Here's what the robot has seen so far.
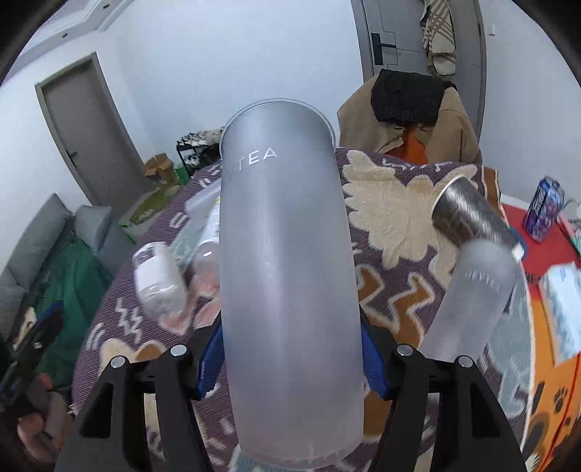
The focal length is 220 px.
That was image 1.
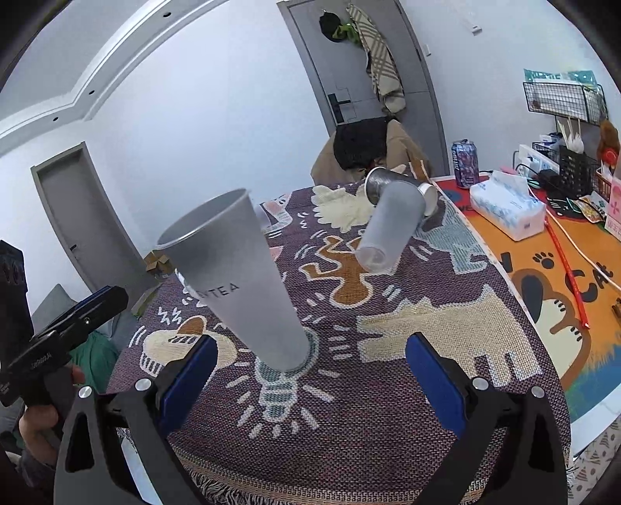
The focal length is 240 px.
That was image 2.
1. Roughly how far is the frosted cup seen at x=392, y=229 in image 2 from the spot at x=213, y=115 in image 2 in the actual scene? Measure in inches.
76.6 inches
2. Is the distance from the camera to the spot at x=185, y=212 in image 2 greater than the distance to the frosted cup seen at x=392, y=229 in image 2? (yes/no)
yes
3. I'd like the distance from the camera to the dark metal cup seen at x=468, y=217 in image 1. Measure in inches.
8.2 inches
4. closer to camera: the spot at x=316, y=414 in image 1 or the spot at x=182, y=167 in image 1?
the spot at x=316, y=414 in image 1
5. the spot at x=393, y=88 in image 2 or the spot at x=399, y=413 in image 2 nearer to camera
the spot at x=399, y=413 in image 2
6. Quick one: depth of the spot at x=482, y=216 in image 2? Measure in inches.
14.3 inches
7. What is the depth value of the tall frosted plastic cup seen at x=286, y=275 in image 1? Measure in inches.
3.3 inches
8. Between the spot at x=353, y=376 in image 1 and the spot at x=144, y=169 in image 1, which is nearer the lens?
the spot at x=353, y=376 in image 1
